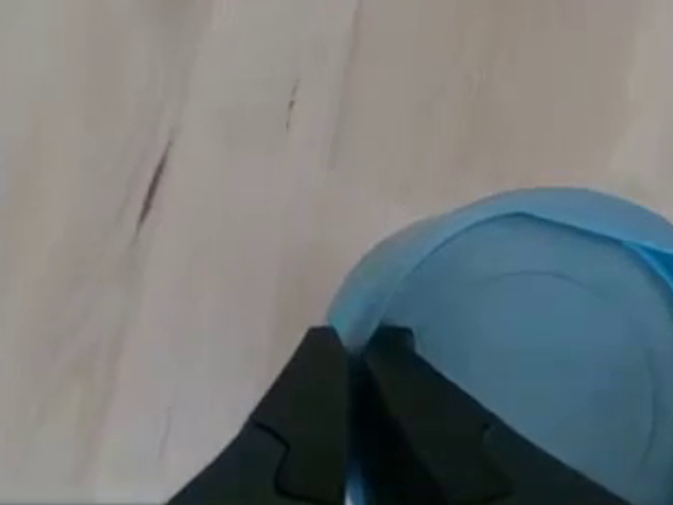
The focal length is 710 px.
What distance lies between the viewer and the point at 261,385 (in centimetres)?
22.6

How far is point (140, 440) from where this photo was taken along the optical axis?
0.724ft

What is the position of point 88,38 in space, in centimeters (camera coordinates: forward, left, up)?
(22.4, 8.1, 7.0)

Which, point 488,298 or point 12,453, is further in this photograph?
point 12,453

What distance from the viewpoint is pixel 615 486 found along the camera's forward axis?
0.375 feet

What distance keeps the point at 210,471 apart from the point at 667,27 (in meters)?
0.242

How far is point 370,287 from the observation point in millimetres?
110

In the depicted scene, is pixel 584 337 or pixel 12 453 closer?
pixel 584 337

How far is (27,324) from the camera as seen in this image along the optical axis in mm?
218

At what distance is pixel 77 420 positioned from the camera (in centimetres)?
21.8

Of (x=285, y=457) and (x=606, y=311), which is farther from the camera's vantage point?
(x=606, y=311)

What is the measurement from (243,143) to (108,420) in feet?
0.325

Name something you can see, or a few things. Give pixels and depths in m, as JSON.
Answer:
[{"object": "blue can", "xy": [569, 357], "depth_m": 0.113}]

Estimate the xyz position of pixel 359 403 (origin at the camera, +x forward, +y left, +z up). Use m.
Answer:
(0.089, -0.003, -0.019)

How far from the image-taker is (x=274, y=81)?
0.231 m

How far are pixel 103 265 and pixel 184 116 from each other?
0.055 metres

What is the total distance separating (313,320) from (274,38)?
0.306 feet

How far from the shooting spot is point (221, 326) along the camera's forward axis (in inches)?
8.87
